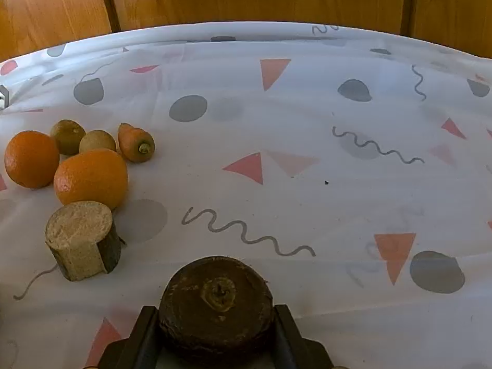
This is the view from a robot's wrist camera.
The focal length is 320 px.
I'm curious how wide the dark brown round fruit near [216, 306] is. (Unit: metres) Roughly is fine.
approx. 0.04m

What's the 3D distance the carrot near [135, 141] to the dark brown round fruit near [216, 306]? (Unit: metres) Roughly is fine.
approx. 0.12m

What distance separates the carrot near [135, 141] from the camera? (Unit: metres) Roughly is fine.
approx. 0.19m

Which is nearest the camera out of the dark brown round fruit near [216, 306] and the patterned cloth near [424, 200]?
the dark brown round fruit

